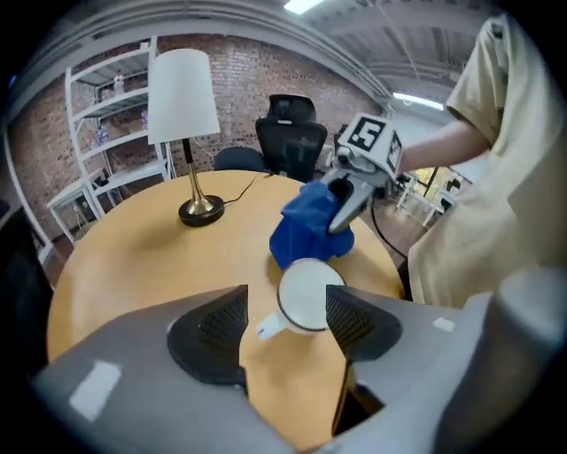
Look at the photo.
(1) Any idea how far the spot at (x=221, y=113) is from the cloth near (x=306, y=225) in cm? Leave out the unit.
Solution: 227
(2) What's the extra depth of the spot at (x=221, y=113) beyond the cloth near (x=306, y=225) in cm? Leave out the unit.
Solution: 130
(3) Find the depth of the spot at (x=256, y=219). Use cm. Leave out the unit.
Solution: 36
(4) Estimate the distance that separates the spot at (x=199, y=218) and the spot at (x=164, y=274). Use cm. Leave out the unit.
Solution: 15
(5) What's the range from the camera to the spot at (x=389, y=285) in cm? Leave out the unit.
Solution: 24
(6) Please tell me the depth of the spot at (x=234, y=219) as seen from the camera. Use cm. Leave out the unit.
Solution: 35
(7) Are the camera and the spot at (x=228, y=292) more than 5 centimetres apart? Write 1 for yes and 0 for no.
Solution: 1
